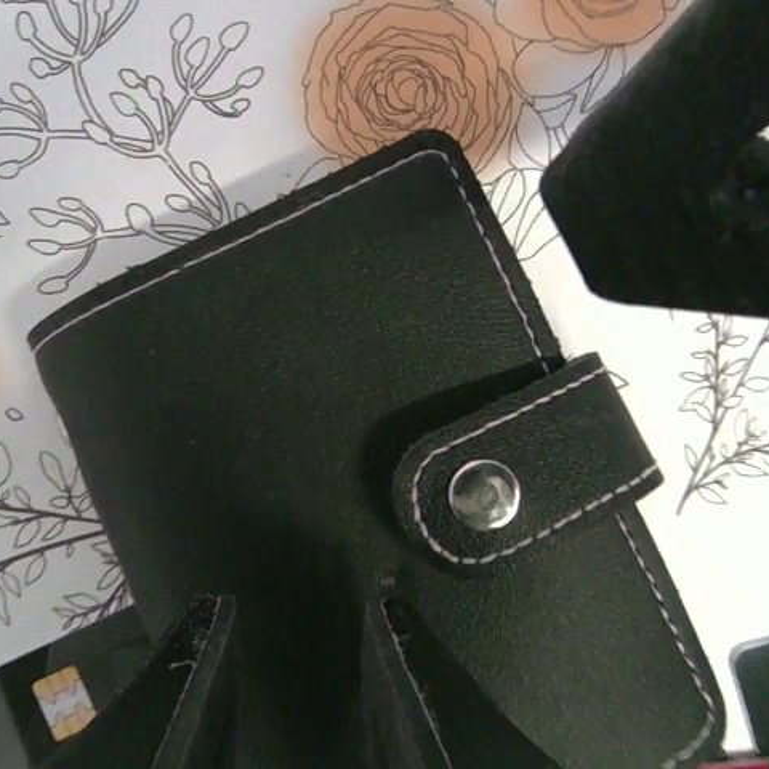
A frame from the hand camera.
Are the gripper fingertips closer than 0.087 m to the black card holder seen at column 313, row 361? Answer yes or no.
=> Yes.
